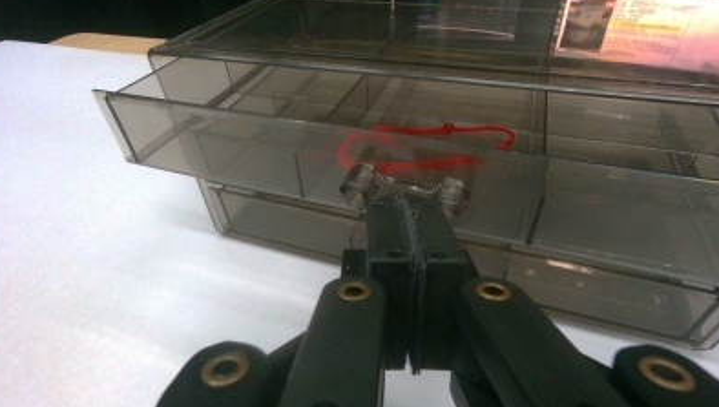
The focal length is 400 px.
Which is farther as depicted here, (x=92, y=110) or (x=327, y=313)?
(x=92, y=110)

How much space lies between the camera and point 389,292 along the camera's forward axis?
78 millimetres

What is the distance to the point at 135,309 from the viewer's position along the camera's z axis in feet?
0.62

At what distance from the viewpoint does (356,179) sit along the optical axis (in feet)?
0.37

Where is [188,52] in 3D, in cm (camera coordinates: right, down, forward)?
(-6.7, -6.0, 15.7)

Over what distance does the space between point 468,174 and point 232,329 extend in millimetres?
135

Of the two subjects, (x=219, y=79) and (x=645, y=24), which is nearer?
(x=219, y=79)

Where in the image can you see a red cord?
(448,128)

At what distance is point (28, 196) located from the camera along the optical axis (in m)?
0.26

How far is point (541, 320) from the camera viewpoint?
63 millimetres

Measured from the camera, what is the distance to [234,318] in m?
0.18

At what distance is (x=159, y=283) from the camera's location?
20.0 centimetres

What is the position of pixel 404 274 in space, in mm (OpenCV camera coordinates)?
(9, 14, 78)

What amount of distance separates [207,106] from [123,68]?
0.39 m

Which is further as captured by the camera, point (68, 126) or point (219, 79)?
point (68, 126)

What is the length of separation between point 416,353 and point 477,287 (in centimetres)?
2.0

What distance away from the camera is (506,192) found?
93mm

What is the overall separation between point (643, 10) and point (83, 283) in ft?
1.03
